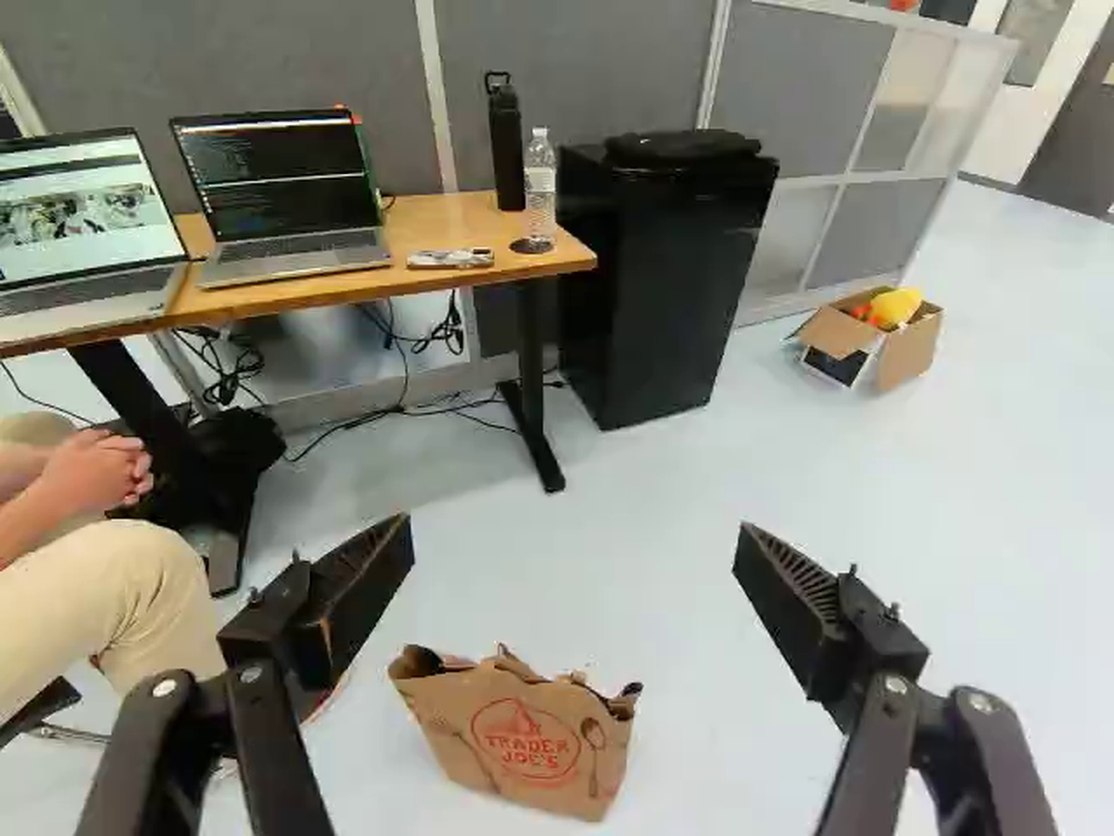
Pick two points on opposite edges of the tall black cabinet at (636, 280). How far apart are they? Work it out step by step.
Real size ~ 57.5 cm
Endpoints: (561, 280), (745, 280)
Apparent size = 745 - 561 = 184 px
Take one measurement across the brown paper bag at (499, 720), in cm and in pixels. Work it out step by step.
Real size ~ 35.9 cm
Endpoints: (397, 690), (627, 759)
Apparent size = sqrt((627 - 397)**2 + (759 - 690)**2) = 240 px
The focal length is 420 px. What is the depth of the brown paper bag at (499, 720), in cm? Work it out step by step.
Distance = focal length * real size / apparent size = 420 * 35.9 / 240 = 62.8 cm
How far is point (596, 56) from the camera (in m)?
1.030
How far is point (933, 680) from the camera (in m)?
0.902
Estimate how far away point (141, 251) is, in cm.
57.8
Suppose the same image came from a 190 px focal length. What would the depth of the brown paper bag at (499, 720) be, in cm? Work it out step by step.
Distance = focal length * real size / apparent size = 190 * 35.9 / 240 = 28.4 cm
